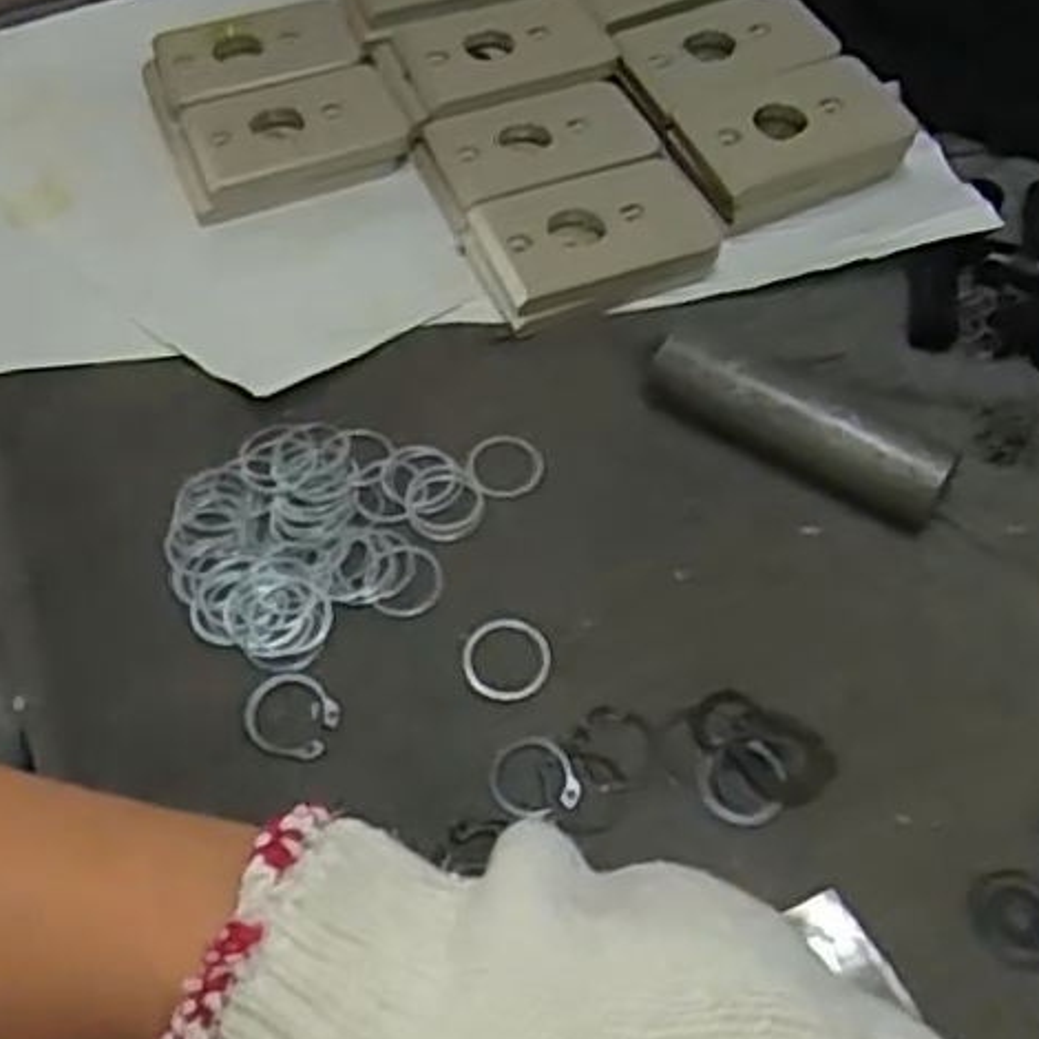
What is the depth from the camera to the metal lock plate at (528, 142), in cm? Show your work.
Edge pixels: (428, 179), (638, 109)
Real size across the line of sight ~ 8.2 cm
Size in pixels = sqrt((638 - 428)**2 + (179 - 109)**2) = 221 px
Focal length ~ 1280 px
Depth = focal length * real size / size in pixels = 1280 * 8.2 / 221 = 47.5 cm
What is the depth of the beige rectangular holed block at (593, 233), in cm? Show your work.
Edge pixels: (477, 274), (712, 210)
Real size across the line of sight ~ 8.5 cm
Size in pixels = sqrt((712 - 477)**2 + (274 - 210)**2) = 244 px
Depth = focal length * real size / size in pixels = 1280 * 8.5 / 244 = 44.6 cm
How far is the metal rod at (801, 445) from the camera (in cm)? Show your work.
Edge pixels: (651, 355), (942, 500)
Real size across the line of sight ~ 9.7 cm
Size in pixels = sqrt((942 - 651)**2 + (500 - 355)**2) = 325 px
Depth = focal length * real size / size in pixels = 1280 * 9.7 / 325 = 38.2 cm
